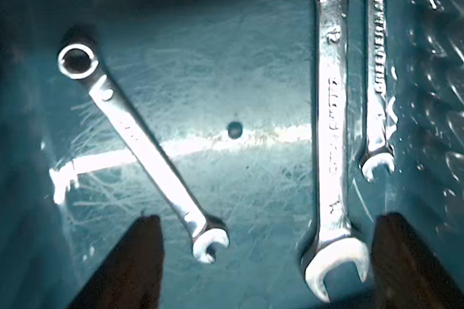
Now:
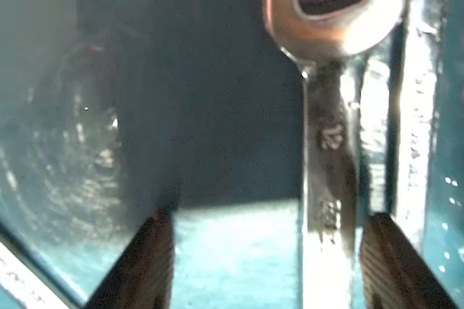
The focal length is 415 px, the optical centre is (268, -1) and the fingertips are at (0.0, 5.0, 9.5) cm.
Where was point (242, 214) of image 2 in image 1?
[282, 97]
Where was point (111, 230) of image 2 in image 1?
[202, 107]
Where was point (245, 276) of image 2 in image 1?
[282, 143]
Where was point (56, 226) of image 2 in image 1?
[168, 106]
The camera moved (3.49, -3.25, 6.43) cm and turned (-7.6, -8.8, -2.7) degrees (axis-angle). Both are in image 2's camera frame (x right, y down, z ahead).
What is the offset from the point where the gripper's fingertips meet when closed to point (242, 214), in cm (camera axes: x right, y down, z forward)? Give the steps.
Match in image 1: (282, 97)
Lens distortion: small
Corrected for the turn = (282, 97) rotated by (7.6, 8.8, 2.7) degrees = (342, 43)
Disparity in y = 43 − 214 = -171 px
Pixels from centre = 43 − (-1) = 44 px
Depth = (focal length × move down − pixels from centre × move ahead) / disparity = (415 × (-3.25) − 44 × 6.43) / (-171) = (-1348.75 − 282.92) / (-171) = -1631.67 / (-171) = 9.5 cm
Right of the camera ≈ -0.6 cm
Down from the camera ≈ 4.6 cm
From the fingertips = (right, down, depth) − fingertips = (-0.6, 4.6, 9.5) − (0.0, 5.0, 9.5) = (-0.6, -0.4, 0.0) cm
If I closed now, would that point be between the fingertips? yes
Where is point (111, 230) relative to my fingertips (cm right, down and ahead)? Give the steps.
Match in image 1: (202, 107)
Lens distortion: small
Corrected for the turn = (202, 107) rotated by (7.6, 8.8, 2.7) degrees = (264, 47)
Disparity in y = 47 − 230 = -183 px
Pixels from centre = 47 − (-1) = 48 px
Depth = (focal length × move down − pixels from centre × move ahead) / disparity = (415 × (-3.25) − 48 × 6.43) / (-183) = (-1348.75 − 308.64) / (-183) = -1657.39 / (-183) = 9.1 cm
Right of the camera ≈ -3.4 cm
Down from the camera ≈ 4.7 cm
From the fingertips = (right, down, depth) − fingertips = (-3.4, 4.7, 9.1) − (0.0, 5.0, 9.5) = (-3.4, -0.3, -0.4) cm
If I closed now, would that point be between the fingertips? maybe
